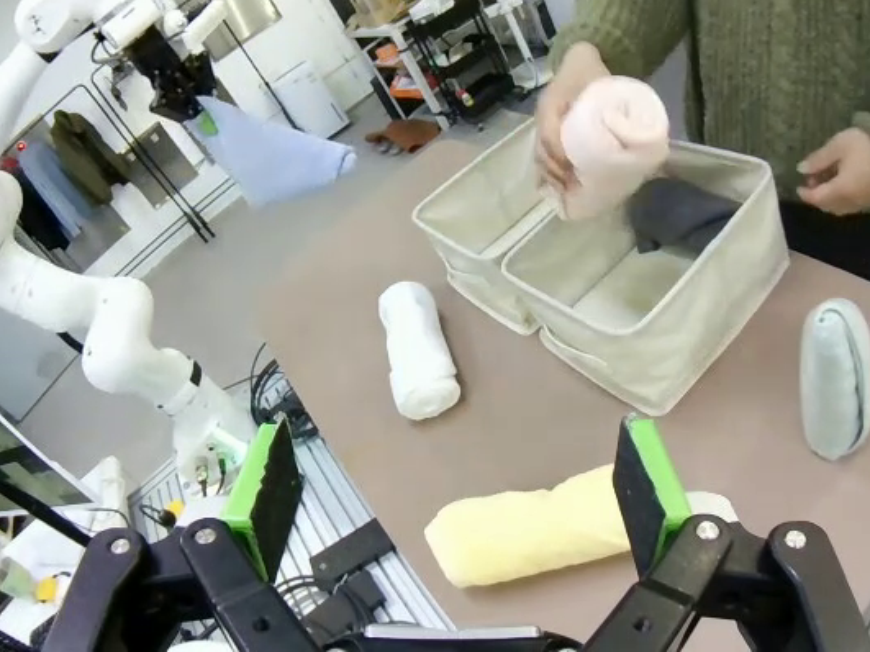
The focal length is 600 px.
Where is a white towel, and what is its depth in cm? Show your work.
Position in the image: (426, 389)
Opposite edges: (388, 356), (446, 342)
Apparent size = √((446 − 388)² + (356 − 342)²) = 60 px
Actual size ≈ 7.7 cm
Distance from the camera = focal length × actual size / apparent size = 600 × 7.7 / 60 = 77.0 cm
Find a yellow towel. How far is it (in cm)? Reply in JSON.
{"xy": [510, 536], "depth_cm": 51.2}
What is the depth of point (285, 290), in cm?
118.0
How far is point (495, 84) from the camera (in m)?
3.346
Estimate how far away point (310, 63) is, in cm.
425.7
